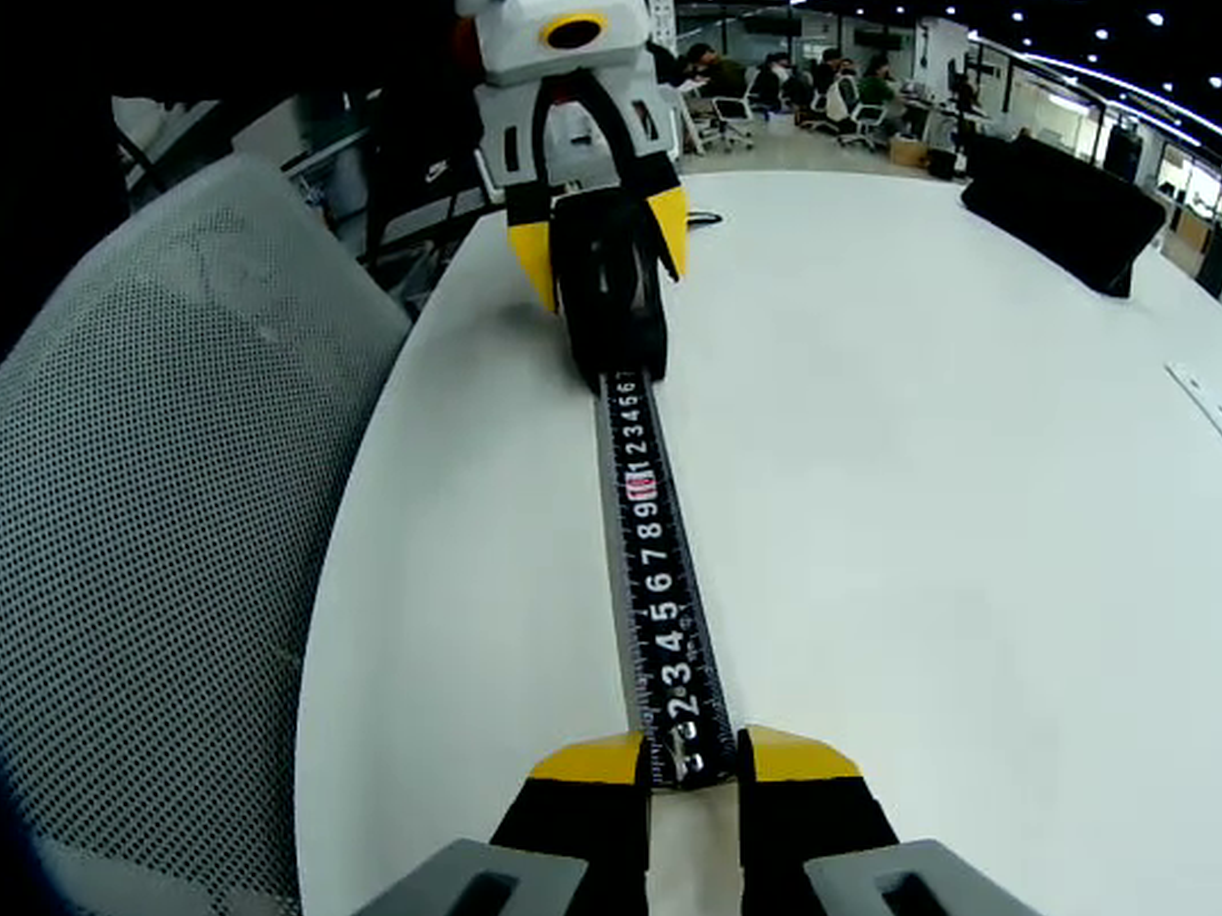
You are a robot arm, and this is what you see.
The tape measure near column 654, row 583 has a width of 0.025 meters.
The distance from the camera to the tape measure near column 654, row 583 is 0.148 meters.
